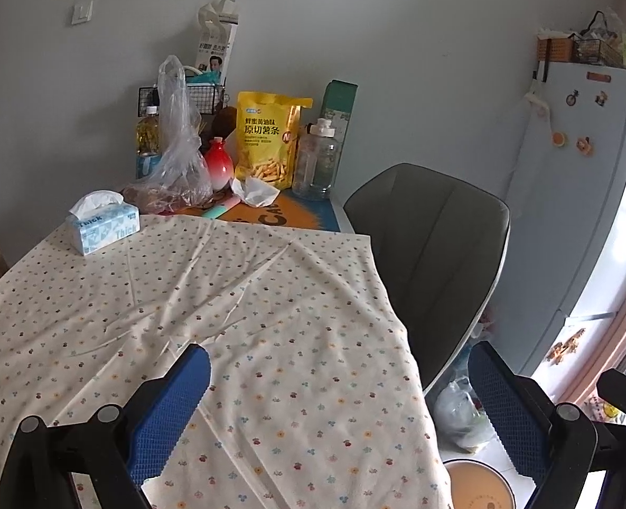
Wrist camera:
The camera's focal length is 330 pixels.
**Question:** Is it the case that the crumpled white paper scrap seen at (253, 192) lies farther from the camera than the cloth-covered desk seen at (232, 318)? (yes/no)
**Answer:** yes

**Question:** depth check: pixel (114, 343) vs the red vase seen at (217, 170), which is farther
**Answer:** red vase seen at (217, 170)

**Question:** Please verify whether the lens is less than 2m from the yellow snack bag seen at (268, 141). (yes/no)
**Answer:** yes

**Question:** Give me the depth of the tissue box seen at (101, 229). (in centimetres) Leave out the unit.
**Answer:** 50.6

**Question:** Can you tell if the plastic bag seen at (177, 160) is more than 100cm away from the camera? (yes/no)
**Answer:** no

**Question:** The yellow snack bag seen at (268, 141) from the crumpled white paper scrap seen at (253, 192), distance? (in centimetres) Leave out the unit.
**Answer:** 14.6

